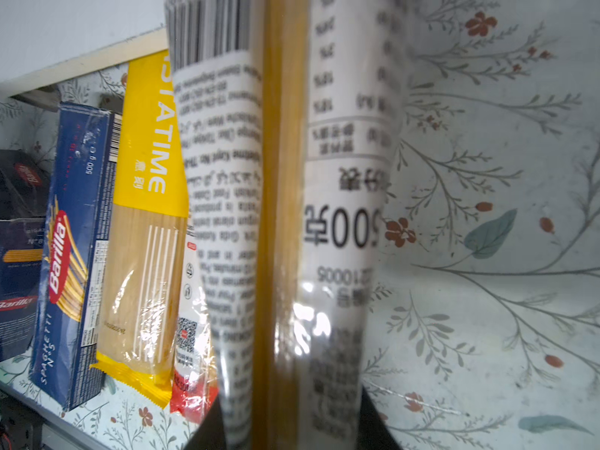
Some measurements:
camera range to the spot at pixel (453,372) ... 162mm.
depth of the spot at pixel (437,135) ... 161mm.
the spot at pixel (427,317) distance from lens ... 166mm.
lens-to-spot at pixel (548,157) distance ... 143mm.
the spot at pixel (515,132) z-depth ... 148mm.
lens-to-spot at pixel (149,147) distance ... 204mm.
